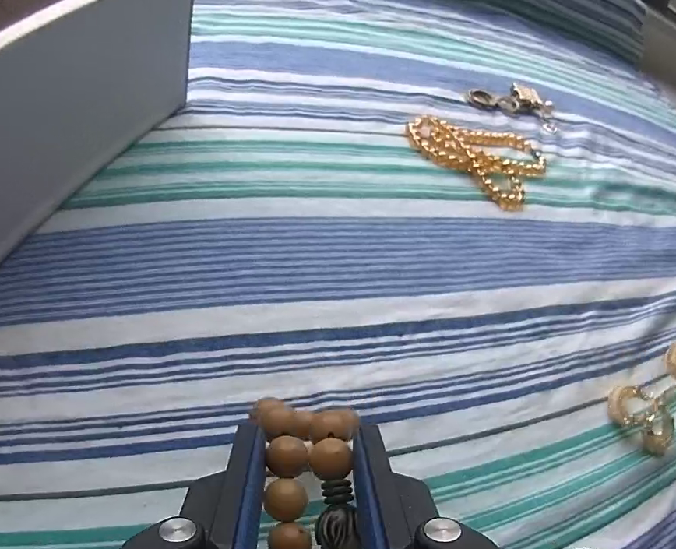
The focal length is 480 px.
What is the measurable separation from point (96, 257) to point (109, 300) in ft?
0.082

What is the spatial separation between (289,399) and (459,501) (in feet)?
0.261

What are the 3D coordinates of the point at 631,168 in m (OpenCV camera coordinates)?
(0.284, -0.107, 0.396)

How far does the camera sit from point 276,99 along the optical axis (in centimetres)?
30.4

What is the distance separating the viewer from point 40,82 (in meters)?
0.157

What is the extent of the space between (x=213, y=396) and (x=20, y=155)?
131mm

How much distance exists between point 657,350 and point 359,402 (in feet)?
0.675

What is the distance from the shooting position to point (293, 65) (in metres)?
0.341

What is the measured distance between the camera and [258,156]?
0.264m

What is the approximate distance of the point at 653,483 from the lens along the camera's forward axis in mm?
194

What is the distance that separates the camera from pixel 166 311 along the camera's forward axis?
0.626ft

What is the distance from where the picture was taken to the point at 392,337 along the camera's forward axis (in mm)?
211

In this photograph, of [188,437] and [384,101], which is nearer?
[188,437]

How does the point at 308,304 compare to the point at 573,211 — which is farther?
the point at 573,211

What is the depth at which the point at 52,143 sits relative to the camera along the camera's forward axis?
18.3cm

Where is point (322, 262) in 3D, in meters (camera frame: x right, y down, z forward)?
(-0.007, -0.006, 0.228)

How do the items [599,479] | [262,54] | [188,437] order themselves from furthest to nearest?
[262,54]
[599,479]
[188,437]
